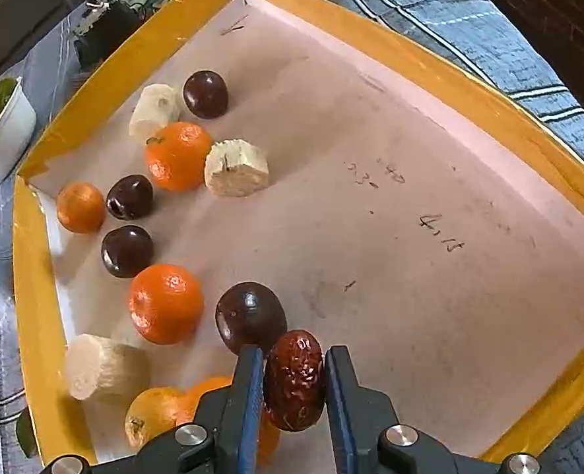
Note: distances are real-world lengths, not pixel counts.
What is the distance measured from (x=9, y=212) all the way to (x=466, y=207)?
1.340 feet

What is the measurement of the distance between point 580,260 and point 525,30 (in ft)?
3.622

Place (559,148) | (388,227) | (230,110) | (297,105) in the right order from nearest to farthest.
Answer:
(559,148) < (388,227) < (297,105) < (230,110)

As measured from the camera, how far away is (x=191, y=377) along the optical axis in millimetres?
171

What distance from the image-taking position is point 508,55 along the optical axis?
17.1 cm

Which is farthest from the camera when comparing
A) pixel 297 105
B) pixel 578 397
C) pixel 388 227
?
pixel 297 105

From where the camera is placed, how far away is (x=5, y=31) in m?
1.163

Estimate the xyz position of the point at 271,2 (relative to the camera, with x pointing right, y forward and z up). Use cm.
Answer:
(-1.3, 22.8, 14.9)

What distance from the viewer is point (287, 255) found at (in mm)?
172

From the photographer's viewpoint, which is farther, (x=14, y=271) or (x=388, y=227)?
(x=14, y=271)

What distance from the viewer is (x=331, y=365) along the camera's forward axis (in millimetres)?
109

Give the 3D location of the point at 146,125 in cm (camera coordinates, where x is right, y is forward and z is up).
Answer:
(-8.7, 22.7, 6.8)

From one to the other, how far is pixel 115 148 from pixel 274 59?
0.135 meters

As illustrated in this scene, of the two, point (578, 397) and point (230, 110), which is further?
point (230, 110)

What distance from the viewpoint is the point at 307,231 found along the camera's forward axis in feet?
0.564

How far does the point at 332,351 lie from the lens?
0.116m

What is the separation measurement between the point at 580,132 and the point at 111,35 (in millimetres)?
383

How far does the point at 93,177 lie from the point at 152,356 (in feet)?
0.512

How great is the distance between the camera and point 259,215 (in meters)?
0.187

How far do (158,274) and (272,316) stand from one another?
0.055m

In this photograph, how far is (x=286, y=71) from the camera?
8.62 inches

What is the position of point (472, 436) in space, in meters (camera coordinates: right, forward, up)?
(0.059, 0.111, -0.064)

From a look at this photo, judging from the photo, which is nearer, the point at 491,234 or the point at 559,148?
the point at 559,148
